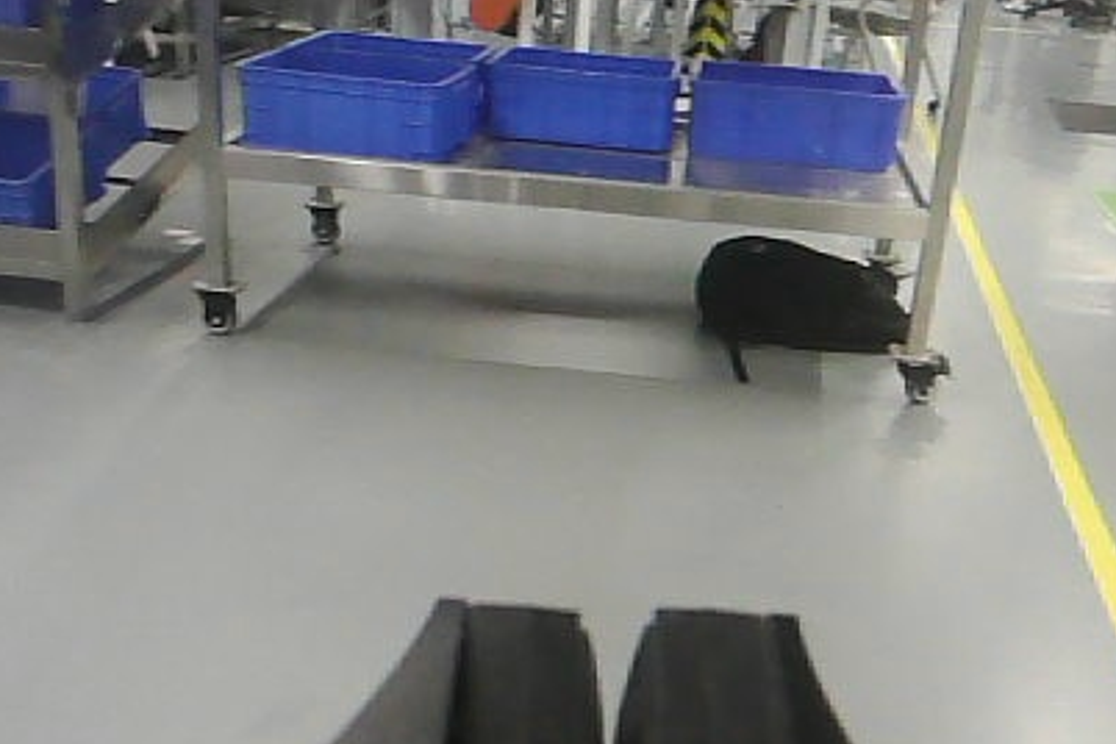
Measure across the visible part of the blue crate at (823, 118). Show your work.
Real size ≈ 43.2 cm
Endpoints: (696, 108), (901, 125)
Apparent size = √((901 − 696)² + (125 − 108)²) = 206 px
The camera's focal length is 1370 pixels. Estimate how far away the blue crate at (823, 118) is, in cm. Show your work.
Distance = focal length × real size / apparent size = 1370 × 43.2 / 206 = 287.3 cm
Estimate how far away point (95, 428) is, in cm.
239.5
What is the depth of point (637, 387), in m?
2.702
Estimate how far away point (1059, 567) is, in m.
2.120
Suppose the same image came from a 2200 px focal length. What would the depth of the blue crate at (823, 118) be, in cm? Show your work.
Distance = focal length × real size / apparent size = 2200 × 43.2 / 206 = 461.4 cm
